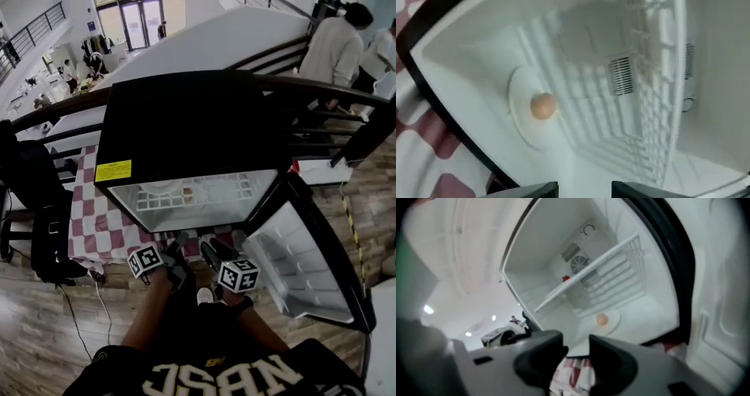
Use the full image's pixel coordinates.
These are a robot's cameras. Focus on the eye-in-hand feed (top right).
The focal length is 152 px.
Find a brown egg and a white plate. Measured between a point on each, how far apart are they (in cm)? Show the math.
Brown egg: pixel (543, 107), depth ≈ 25.8 cm
White plate: pixel (520, 119), depth ≈ 22.5 cm
Offset across the image ≈ 3.4 cm
Depth offset = 25.8 - 22.5 = 3.3 cm
Total distance = √(offset across the image² + depth offset²) = √(3.4² + 3.3²) = 4.7 cm
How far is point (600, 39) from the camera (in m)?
0.275
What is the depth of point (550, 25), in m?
0.256
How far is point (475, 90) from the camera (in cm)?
15.1
